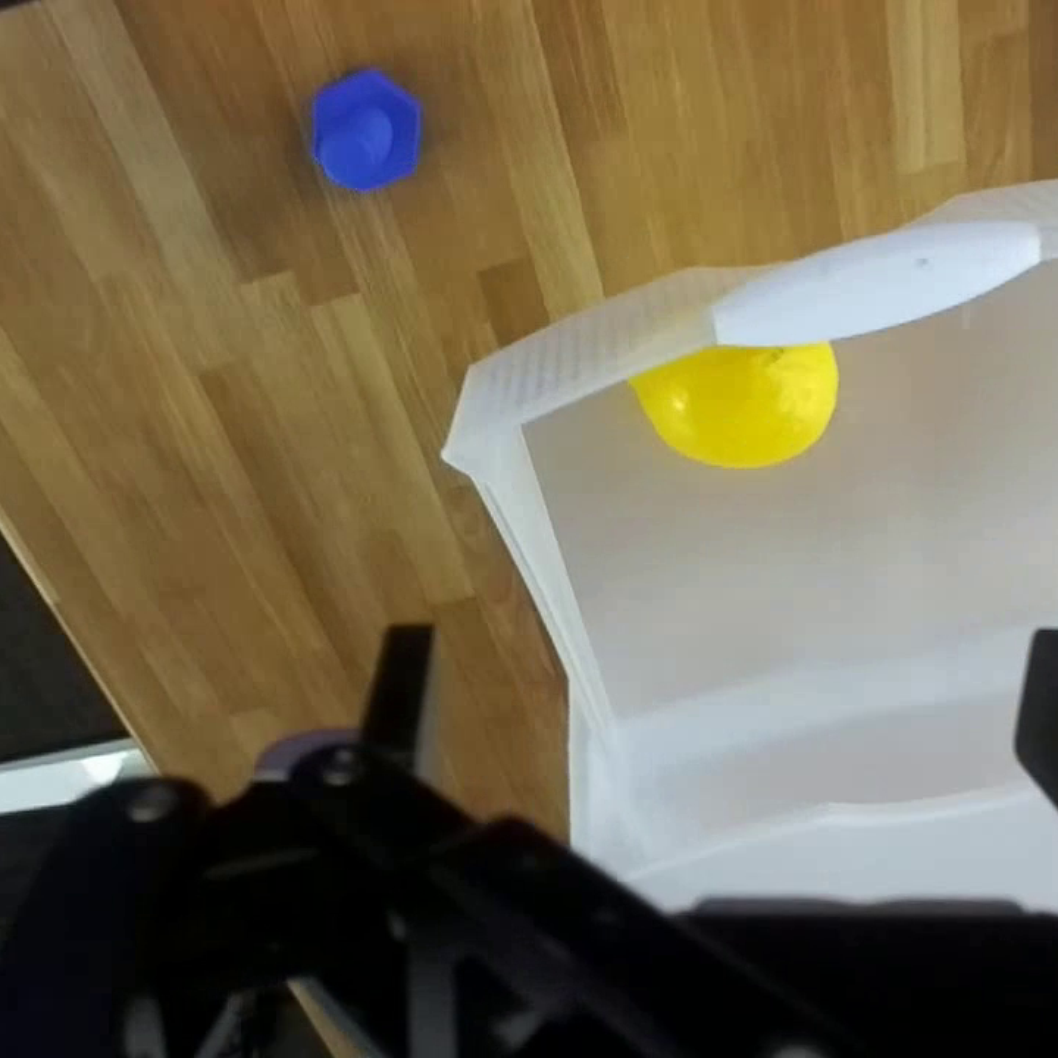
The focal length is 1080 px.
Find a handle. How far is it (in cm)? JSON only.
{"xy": [875, 281], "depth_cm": 28.6}
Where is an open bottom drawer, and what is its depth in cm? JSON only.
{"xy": [991, 498], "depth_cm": 39.7}
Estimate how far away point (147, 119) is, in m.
0.470
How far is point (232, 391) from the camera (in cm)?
54.1
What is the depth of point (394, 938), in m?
0.101
